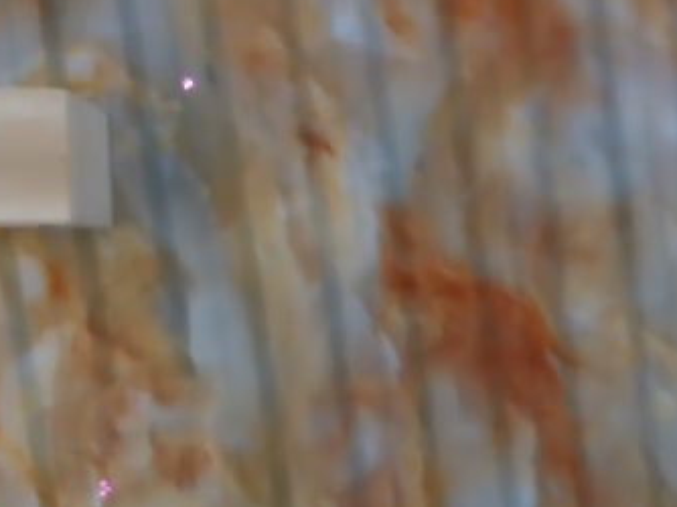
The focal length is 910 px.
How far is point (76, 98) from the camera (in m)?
0.425
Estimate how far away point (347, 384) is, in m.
0.489
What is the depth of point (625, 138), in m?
0.488
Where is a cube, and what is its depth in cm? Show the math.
Position in the image: (17, 136)
Edge pixels: (19, 88), (19, 226)
Size in pixels = 226 - 88 = 138 px
Physical size ≈ 6.1 cm
Depth = focal length * physical size / size in pixels = 910 * 6.1 / 138 = 40.2 cm
